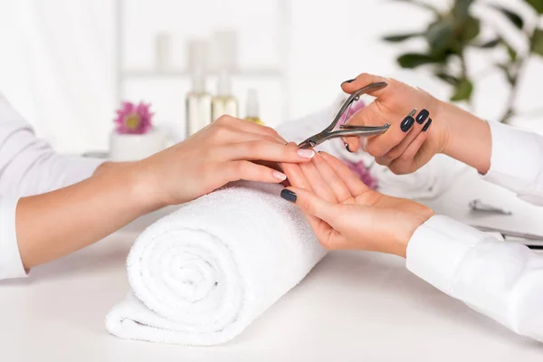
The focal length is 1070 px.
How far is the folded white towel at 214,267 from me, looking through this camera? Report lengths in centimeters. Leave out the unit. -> 98.8
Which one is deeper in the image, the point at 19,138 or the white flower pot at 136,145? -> white flower pot at 136,145
